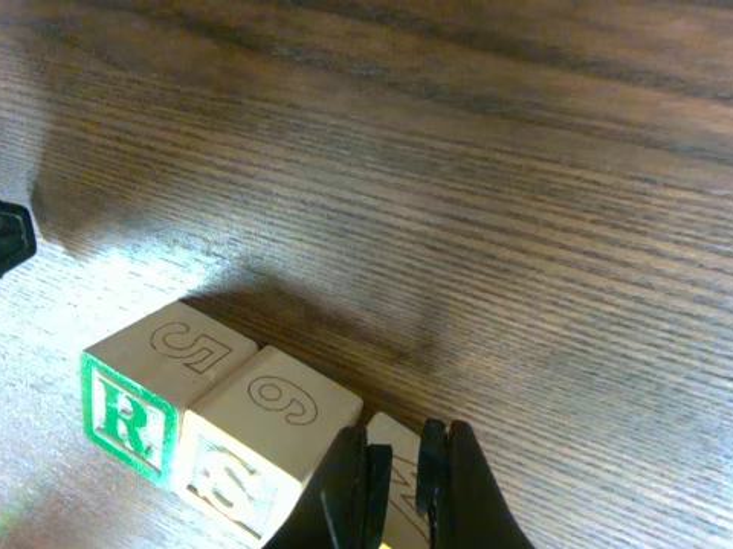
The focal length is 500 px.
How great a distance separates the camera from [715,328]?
0.086 m

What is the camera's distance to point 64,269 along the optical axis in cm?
16.0

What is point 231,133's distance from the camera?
0.115m

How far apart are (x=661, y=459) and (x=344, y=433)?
2.58 inches

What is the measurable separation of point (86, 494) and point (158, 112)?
175 millimetres

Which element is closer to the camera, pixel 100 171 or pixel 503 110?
pixel 503 110

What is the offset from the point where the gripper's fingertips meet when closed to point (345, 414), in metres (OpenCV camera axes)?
(-0.006, -0.001, 0.023)

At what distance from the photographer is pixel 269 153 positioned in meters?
0.112

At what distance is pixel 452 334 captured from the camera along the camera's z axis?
0.109 meters

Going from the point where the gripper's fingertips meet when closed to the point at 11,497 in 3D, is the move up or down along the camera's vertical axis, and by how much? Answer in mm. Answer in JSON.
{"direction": "down", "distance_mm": 77}

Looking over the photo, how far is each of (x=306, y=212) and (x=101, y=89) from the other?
6.5cm

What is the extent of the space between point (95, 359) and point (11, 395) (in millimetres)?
129

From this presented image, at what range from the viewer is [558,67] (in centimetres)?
8.2

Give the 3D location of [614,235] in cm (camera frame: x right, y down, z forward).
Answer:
(4.4, -0.7, 8.8)

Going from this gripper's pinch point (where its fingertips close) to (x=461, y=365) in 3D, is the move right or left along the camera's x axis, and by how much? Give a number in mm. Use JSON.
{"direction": "right", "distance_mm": 21}

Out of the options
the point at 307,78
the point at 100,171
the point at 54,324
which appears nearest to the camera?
the point at 307,78

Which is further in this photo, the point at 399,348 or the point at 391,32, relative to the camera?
the point at 399,348

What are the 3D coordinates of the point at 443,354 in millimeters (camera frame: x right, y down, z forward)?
(17, 18, 112)

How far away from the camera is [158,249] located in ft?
0.454

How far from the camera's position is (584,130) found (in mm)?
84

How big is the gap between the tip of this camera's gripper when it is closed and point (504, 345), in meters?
0.036

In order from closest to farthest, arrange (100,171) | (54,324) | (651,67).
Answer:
(651,67) < (100,171) < (54,324)

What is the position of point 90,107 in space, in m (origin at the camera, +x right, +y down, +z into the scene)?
(-0.073, -0.044, 0.130)

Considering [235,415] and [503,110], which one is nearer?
[503,110]

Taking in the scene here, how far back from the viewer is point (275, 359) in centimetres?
12.7

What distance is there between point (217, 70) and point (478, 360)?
87 mm

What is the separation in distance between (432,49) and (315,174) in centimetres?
3.6
